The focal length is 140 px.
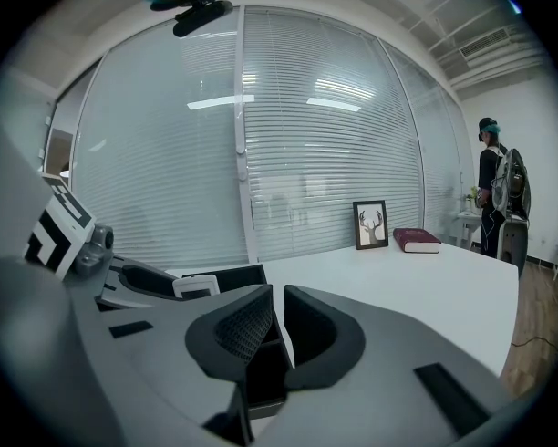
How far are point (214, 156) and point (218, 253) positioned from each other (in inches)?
14.47

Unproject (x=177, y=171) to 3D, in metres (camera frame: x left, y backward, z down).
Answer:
(0.389, -0.437, -0.196)

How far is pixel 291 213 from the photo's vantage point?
52.9 cm

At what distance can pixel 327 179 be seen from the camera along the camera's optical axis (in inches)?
20.99

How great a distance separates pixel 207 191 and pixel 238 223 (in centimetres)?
16.9

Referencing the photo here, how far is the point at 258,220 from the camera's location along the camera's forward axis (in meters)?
0.51

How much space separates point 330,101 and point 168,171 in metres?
0.76

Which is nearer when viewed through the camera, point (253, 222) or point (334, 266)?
point (334, 266)

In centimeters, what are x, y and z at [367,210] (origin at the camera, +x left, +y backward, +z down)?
(-38.4, -53.4, -5.6)

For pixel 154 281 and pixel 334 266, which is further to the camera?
pixel 334 266

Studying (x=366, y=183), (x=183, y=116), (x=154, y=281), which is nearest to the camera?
(x=154, y=281)

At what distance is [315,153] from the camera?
51.0cm

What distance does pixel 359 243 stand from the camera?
1.743 ft

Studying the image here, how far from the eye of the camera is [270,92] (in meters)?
0.44

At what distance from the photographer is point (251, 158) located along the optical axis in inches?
18.63

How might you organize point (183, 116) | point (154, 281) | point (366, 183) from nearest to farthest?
point (154, 281), point (183, 116), point (366, 183)

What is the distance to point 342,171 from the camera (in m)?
0.54

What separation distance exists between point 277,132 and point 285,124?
0.170ft

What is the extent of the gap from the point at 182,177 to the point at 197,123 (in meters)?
0.22

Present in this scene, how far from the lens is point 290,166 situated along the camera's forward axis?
50.2 cm

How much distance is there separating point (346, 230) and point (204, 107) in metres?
0.79

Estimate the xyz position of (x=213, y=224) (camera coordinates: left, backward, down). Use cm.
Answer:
(24.4, -48.8, 0.6)

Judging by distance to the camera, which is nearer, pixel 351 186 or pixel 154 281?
pixel 154 281
